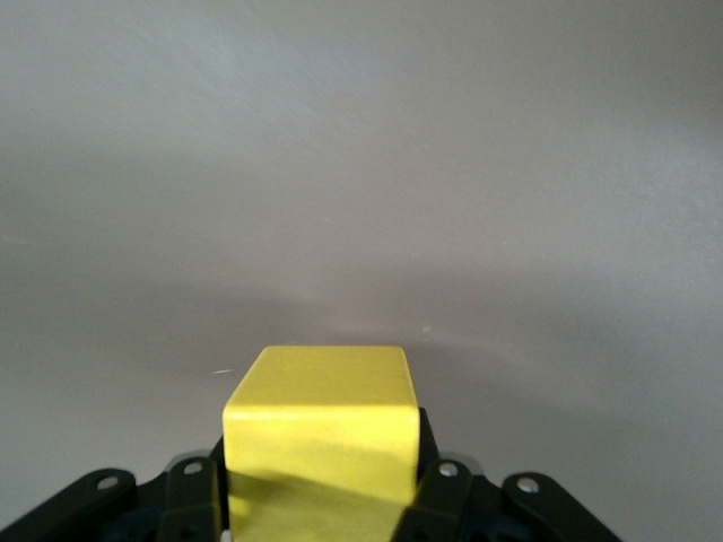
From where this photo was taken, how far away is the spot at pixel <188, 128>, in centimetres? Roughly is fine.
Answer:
21cm
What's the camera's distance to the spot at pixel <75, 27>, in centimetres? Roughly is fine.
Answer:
20cm
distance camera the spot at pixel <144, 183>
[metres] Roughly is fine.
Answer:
0.21m
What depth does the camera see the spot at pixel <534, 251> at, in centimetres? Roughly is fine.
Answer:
21cm
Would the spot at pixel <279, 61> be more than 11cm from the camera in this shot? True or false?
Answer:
True
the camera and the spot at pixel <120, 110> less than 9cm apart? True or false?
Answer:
False
